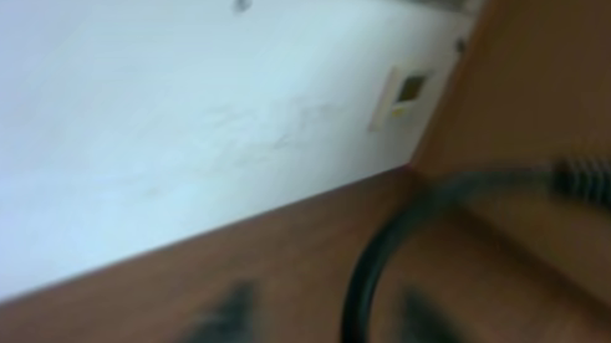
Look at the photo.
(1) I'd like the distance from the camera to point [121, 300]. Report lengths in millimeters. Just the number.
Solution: 481
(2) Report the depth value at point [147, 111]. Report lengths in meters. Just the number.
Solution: 0.426
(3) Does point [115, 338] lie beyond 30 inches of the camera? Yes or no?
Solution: no
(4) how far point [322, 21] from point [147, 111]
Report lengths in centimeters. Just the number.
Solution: 24.7
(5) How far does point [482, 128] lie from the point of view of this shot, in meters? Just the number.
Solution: 0.838
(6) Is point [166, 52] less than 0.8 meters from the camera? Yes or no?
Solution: yes
